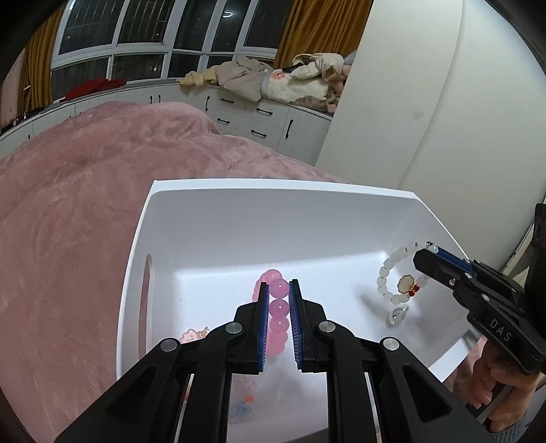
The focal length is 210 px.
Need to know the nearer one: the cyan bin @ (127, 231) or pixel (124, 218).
can't see any cyan bin

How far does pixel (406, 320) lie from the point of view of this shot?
8.0 inches

